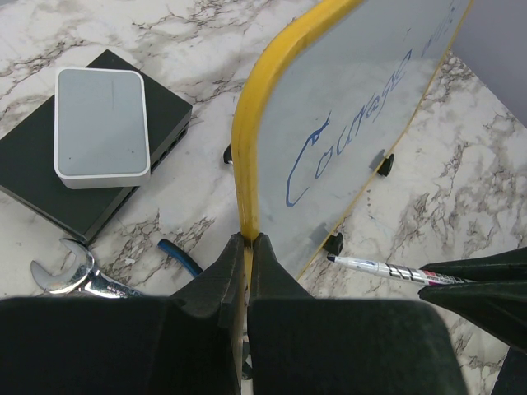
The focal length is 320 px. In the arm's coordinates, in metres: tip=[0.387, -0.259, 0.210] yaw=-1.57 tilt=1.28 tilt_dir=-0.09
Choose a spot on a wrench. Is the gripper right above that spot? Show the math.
Wrench: pixel (83, 277)
Where the gripper would land: (251, 242)
Gap right in the picture: about -0.105 m
Gap up in the picture: about 0.006 m (measured parallel to the ground, though from here the point appears below the landing spot)
Picture right, in the arm's axes = (cos(yaw), sin(yaw)) = (cos(-1.57), sin(-1.57)) = (0.001, -1.000)
Picture up, in the arm's axes = (-sin(yaw), cos(yaw)) = (1.000, 0.001)
Move = gap right * picture right + gap up * picture up = -0.105 * (0.001, -1.000) + 0.006 * (1.000, 0.001) = (0.006, 0.105) m
New position = tip + move = (0.387, -0.259) + (0.006, 0.105) = (0.393, -0.154) m
Length of the move = sqrt(0.006^2 + 0.105^2) = 0.105 m
Lined up (within 0.02 m)? 0.105 >= 0.02, so no
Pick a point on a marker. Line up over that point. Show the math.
Marker: pixel (416, 276)
Where the gripper would land: (251, 242)
Gap right in the picture: about 0.125 m
Gap up in the picture: about -0.003 m
Picture right, in the arm's axes = (cos(yaw), sin(yaw)) = (cos(-1.57), sin(-1.57)) = (0.001, -1.000)
Picture up, in the arm's axes = (-sin(yaw), cos(yaw)) = (1.000, 0.001)
Move = gap right * picture right + gap up * picture up = 0.125 * (0.001, -1.000) + (-0.003) * (1.000, 0.001) = (-0.003, -0.125) m
New position = tip + move = (0.387, -0.259) + (-0.003, -0.125) = (0.384, -0.384) m
Length of the move = sqrt((-0.003)^2 + (-0.125)^2) = 0.125 m
Lined up to begin with (within 0.02 m)? 0.125 >= 0.02, so no
